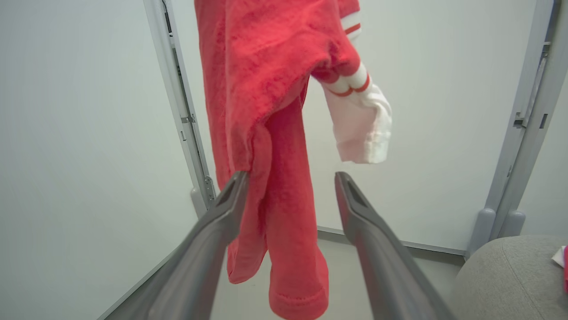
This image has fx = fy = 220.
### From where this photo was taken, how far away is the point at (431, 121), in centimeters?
56.8 cm

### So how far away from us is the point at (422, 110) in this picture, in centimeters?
56.7 cm

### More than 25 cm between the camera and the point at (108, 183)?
Yes

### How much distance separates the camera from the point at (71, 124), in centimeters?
46.6 cm

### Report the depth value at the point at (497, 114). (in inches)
20.0 in

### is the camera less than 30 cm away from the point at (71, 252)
No

